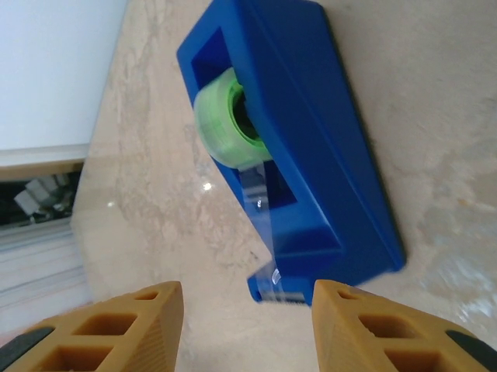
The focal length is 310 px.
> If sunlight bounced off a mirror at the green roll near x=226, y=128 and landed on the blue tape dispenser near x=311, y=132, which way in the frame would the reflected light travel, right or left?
right
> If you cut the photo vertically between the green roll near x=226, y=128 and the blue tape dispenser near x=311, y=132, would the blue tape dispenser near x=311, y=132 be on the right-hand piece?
yes
